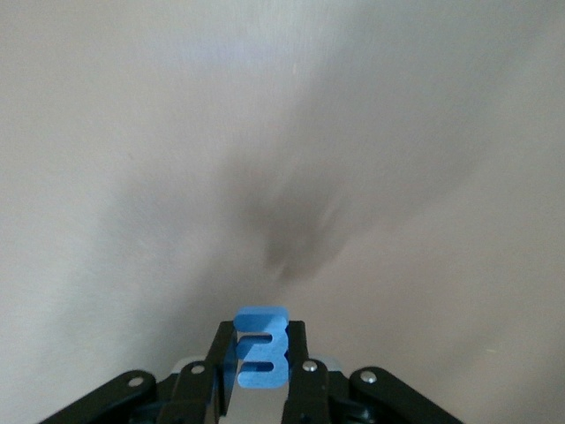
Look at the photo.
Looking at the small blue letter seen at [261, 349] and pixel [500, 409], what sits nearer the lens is the small blue letter seen at [261, 349].
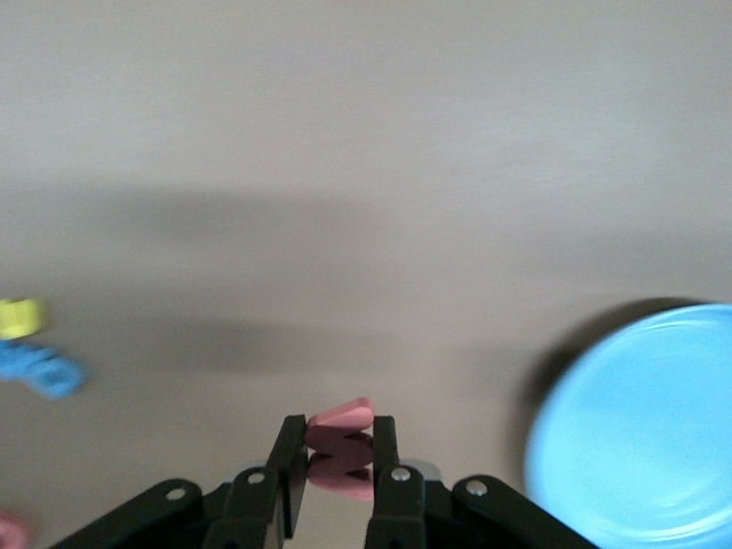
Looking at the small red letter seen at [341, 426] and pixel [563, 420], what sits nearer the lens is the small red letter seen at [341, 426].
